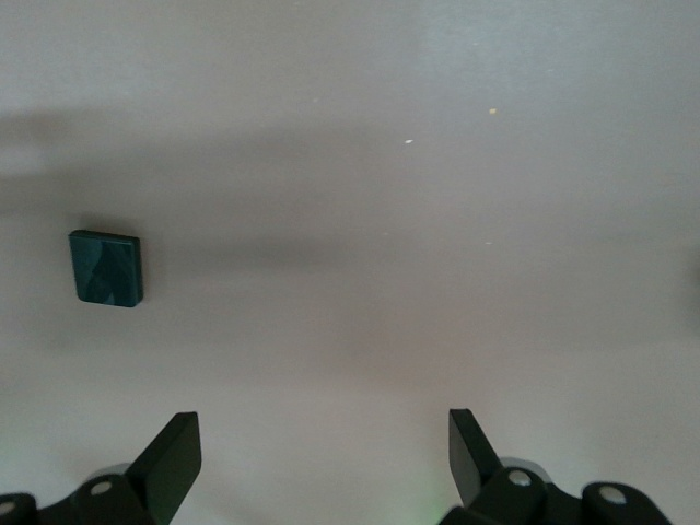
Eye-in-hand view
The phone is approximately 3.0 inches in width.
